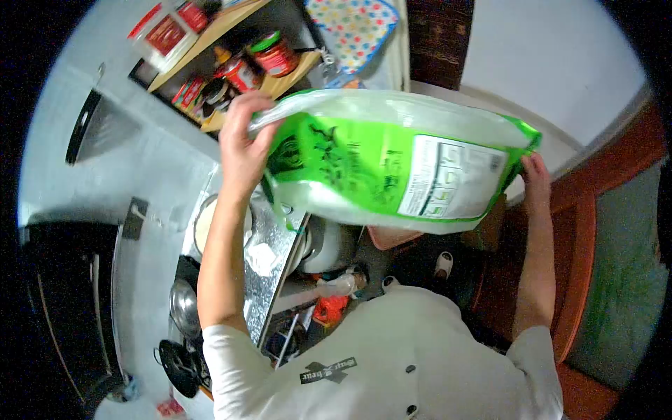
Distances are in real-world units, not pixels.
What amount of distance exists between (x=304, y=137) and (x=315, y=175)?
0.305 ft

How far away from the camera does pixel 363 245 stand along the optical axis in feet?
4.134

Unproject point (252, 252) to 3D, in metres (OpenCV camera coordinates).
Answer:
(-0.357, 0.143, 0.750)

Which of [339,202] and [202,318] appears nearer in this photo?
[202,318]

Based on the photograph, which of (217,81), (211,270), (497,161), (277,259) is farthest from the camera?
(277,259)

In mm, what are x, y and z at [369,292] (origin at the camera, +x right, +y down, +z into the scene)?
(155, 525, 1385)

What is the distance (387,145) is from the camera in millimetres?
283

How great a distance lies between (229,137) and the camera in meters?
0.225

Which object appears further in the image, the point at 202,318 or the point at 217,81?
the point at 217,81

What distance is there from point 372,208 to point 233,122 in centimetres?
26.5

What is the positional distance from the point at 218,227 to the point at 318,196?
217mm

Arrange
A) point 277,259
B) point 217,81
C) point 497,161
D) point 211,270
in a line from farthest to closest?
point 277,259, point 217,81, point 497,161, point 211,270

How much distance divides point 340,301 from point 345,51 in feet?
4.107

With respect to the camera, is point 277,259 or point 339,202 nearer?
point 339,202

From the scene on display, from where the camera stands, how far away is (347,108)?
250mm

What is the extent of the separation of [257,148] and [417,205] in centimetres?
26.1

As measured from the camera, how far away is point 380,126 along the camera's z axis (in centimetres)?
27.1

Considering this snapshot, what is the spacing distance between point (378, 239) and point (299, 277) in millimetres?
481

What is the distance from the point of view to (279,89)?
458 mm

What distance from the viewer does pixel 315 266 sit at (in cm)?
102.5

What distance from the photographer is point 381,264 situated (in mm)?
1299

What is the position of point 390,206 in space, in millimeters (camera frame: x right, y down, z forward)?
(74, -14, 357)

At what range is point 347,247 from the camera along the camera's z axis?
1.186 m
